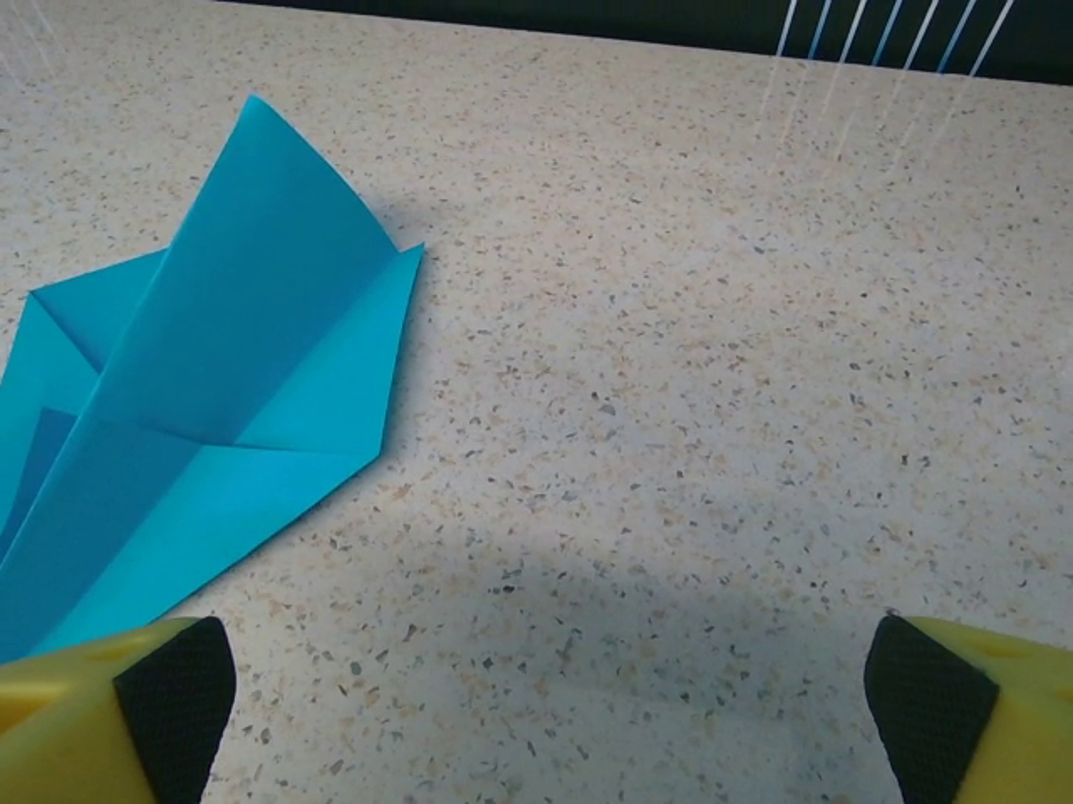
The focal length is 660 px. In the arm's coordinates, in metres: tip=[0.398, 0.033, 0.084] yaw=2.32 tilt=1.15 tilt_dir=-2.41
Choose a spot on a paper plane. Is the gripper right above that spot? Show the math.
Paper plane: at (202, 419)
Where the gripper would land: (537, 765)
Gap right in the picture ≈ -0.102 m
Gap up in the picture ≈ 0.093 m
Picture right, in the arm's axes = (cos(yaw), sin(yaw)) = (cos(2.32), sin(2.32)) = (-0.681, 0.732)
Picture up, in the arm's axes = (-sin(yaw), cos(yaw)) = (-0.732, -0.681)
Move = gap right × picture right + gap up × picture up = -0.102 × (-0.681, 0.732) + 0.093 × (-0.732, -0.681) = (0.001, -0.138) m
Target = tip + move = (0.398, 0.033) + (0.001, -0.138) = (0.399, -0.105) m
Length of the move = √(0.001² + (-0.138)²) = 0.138 m
Lined up (within 0.02 m)? 0.138 ≥ 0.02, so no
